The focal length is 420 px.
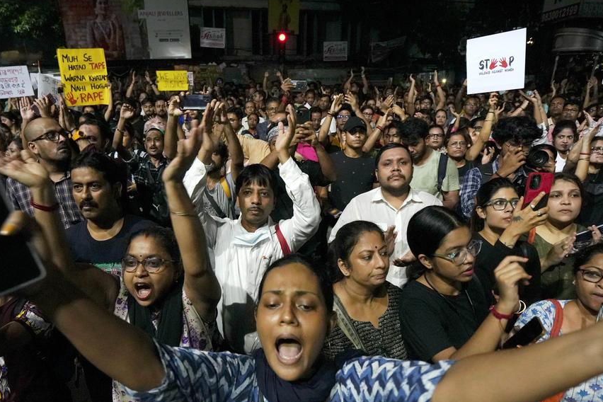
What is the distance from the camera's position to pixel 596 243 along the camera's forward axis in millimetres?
2396

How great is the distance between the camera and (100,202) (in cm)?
276

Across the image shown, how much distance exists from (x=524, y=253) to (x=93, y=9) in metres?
26.2

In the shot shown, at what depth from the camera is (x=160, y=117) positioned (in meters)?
7.93

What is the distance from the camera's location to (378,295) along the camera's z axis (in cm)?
250

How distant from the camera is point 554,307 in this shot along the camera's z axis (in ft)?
7.22

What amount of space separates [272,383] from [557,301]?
1.72 metres

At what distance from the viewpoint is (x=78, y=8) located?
894 inches

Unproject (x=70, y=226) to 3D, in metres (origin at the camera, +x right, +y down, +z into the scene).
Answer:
(-1.74, 0.20, 3.05)

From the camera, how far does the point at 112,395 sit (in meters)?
2.08

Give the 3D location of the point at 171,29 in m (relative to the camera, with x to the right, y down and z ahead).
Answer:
(-7.10, -9.29, 23.05)

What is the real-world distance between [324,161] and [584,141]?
103 inches

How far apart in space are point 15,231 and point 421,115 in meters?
9.38

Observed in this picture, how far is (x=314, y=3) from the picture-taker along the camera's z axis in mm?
30139

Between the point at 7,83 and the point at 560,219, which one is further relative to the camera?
the point at 7,83

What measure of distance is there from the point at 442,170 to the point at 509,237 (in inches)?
97.0

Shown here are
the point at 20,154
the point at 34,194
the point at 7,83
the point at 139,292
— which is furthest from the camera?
the point at 7,83

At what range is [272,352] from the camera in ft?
4.44

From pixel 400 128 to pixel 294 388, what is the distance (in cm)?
410

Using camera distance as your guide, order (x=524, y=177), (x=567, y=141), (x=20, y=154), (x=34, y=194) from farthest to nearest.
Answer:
(x=567, y=141) → (x=524, y=177) → (x=20, y=154) → (x=34, y=194)

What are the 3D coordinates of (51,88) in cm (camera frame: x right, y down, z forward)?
(-511, -228, 846)

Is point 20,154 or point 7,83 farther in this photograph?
point 7,83

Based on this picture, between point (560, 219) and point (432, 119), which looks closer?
point (560, 219)
